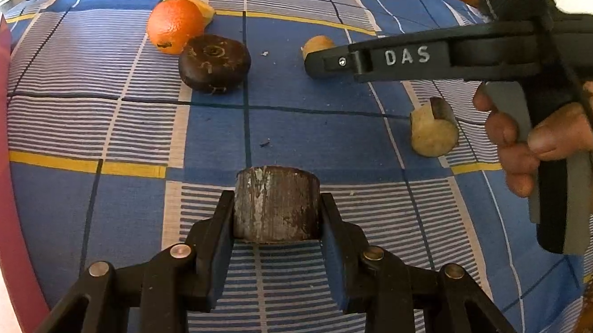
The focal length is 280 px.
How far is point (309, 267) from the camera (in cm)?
11.2
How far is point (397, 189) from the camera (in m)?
0.147
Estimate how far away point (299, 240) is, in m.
0.093
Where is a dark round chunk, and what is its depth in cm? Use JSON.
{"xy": [276, 204], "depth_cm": 9.4}
